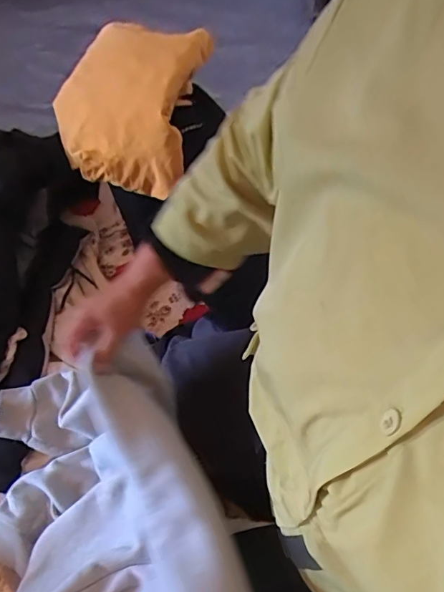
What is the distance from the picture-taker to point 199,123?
3.110ft

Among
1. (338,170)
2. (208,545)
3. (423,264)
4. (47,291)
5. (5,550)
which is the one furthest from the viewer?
(47,291)

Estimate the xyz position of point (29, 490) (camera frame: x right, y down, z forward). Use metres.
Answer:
(-0.319, 0.328, 0.747)

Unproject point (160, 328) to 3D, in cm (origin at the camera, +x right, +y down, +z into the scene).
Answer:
(-12.3, 7.5, 96.9)

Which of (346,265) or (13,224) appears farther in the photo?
(13,224)

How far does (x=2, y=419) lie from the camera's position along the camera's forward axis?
0.79 metres

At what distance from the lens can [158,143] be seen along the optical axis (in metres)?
0.88

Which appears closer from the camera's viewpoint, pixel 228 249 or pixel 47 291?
pixel 228 249

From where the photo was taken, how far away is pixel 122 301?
1.741ft

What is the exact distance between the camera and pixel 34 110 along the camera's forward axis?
2.42 m

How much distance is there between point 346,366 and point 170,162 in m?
0.71

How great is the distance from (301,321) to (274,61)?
248.5cm

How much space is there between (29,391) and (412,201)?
78.7 cm

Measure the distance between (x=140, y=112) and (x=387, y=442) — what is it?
787mm

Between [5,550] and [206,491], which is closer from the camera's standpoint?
[206,491]

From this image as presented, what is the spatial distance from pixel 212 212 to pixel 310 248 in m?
0.22

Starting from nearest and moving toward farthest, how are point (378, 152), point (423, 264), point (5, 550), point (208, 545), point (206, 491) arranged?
point (423, 264) → point (378, 152) → point (208, 545) → point (206, 491) → point (5, 550)

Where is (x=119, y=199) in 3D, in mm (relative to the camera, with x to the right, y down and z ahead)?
(-190, -172, 947)

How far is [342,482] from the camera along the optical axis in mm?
226

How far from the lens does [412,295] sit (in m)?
0.20

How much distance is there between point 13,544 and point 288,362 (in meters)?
0.66

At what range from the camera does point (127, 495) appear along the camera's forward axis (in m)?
0.61

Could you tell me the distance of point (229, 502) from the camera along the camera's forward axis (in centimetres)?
75.4
